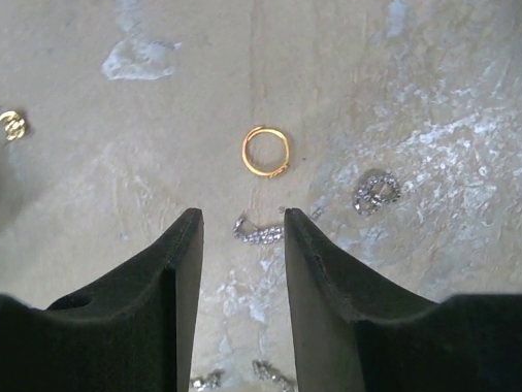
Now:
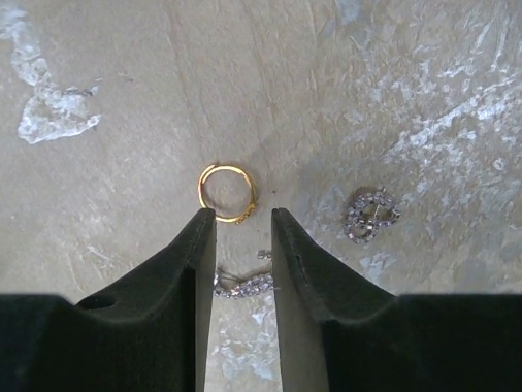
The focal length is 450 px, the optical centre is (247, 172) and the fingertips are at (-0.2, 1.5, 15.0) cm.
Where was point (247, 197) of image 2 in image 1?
[281, 158]
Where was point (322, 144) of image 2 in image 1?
[351, 128]
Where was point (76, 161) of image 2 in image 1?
[145, 101]
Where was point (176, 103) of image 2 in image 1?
[242, 71]
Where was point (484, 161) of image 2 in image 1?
[472, 166]
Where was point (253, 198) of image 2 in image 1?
[286, 160]
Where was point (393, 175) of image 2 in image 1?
[401, 164]
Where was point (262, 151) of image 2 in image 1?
[302, 123]
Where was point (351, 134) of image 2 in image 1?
[375, 124]
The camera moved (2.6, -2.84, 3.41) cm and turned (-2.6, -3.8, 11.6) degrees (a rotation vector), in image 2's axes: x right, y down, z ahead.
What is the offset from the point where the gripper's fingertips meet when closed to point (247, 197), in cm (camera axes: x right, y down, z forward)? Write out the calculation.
In image 1: (281, 158)
Lens distortion: small
Without the rotation = (281, 158) rotated by (2.6, 3.8, -11.6) degrees = (306, 128)
Disparity in y = 128 - 197 = -69 px
Pixels from centre = 128 - 172 = -44 px
Depth = (focal length * move down - pixels from centre * move ahead) / disparity = (450 * (-2.84) - (-44) * 3.41) / (-69) = (-1278 - (-150.04)) / (-69) = -1127.96 / (-69) = 16.3 cm
Right of the camera = (x - centre x) * depth / focal length = (247 - 247) * 16.3 / 450 = 0.0 cm
Down from the camera = (y - centre y) * depth / focal length = (197 - 172) * 16.3 / 450 = 0.9 cm
Offset = (right, down, depth) - fingertips = (0.0, 0.9, 16.3) - (-0.2, 1.5, 15.0) = (0.2, -0.6, 1.3) cm
Between the fingers? maybe
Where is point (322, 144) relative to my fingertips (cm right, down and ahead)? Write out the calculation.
In image 1: (351, 128)
Lens distortion: small
Without the rotation = (351, 128) rotated by (2.6, 3.8, -11.6) degrees = (370, 83)
Disparity in y = 83 - 144 = -61 px
Pixels from centre = 83 - 172 = -89 px
Depth = (focal length * move down - pixels from centre * move ahead) / disparity = (450 * (-2.84) - (-89) * 3.41) / (-61) = (-1278 - (-303.49)) / (-61) = -974.51 / (-61) = 16.0 cm
Right of the camera = (x - centre x) * depth / focal length = (322 - 247) * 16.0 / 450 = 2.7 cm
Down from the camera = (y - centre y) * depth / focal length = (144 - 172) * 16.0 / 450 = -1.0 cm
Offset = (right, down, depth) - fingertips = (2.7, -1.0, 16.0) - (-0.2, 1.5, 15.0) = (2.9, -2.5, 1.0) cm
Between the fingers? no
